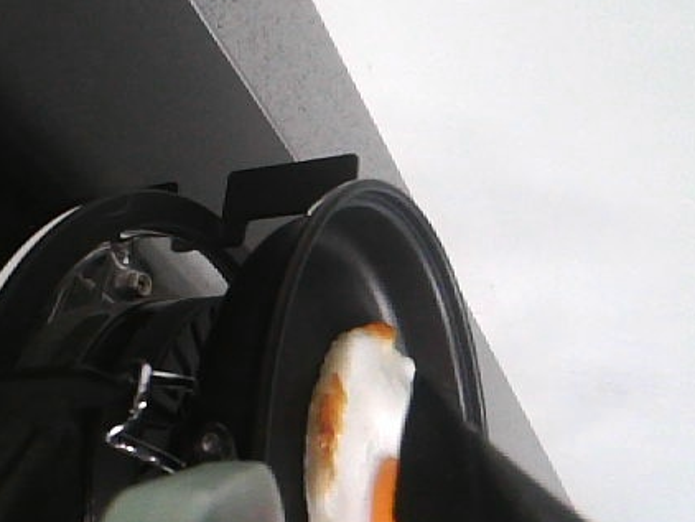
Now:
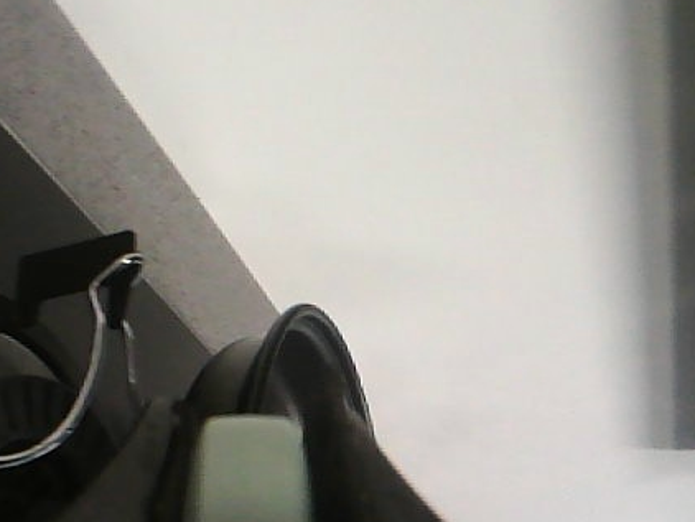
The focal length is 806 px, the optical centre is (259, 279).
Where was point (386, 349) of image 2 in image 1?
[549, 300]
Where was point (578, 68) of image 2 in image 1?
out of view
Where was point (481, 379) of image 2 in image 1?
[650, 341]
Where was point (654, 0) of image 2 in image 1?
out of view
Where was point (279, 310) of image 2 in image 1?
hidden
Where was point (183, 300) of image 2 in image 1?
hidden
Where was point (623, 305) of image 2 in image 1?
out of view
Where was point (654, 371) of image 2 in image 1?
out of view
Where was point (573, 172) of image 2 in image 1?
out of view
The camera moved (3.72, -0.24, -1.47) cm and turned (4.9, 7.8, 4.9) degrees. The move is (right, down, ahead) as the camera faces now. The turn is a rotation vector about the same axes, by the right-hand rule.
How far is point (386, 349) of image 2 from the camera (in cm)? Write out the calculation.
Same point in image 1: (549, 300)
Lens distortion: small
Corrected for the turn = (549, 300) rotated by (-4.9, -7.8, -4.9) degrees = (435, 348)
Shift in x = 435 − 386 = 49 px
Pixels from centre = 435 − 259 = 176 px
Depth = (focal length × move right − pixels from centre × move ahead) / shift = (806 × 3.72 − 176 × (-1.47)) / 49 = (2998.32 − (-258.72)) / 49 = 3257.04 / 49 = 66.5 cm
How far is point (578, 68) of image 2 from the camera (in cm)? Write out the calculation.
Same point in image 1: out of view, so can't triangulate
Depth ≈ 41.8 cm
